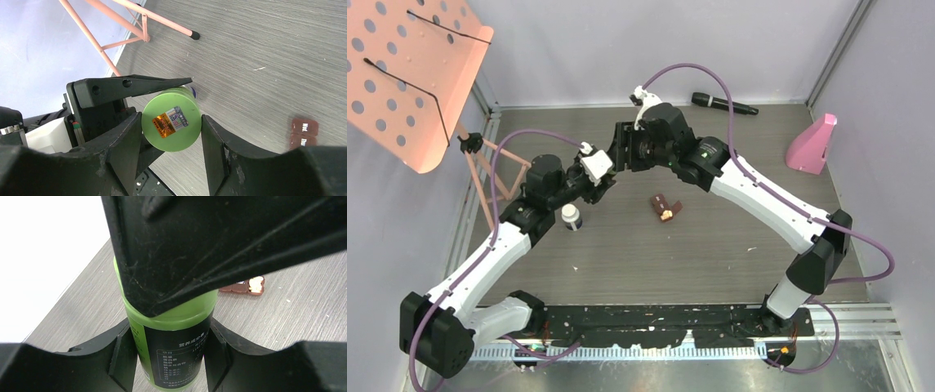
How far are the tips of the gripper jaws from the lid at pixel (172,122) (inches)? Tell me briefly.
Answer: Roughly 0.4 inches.
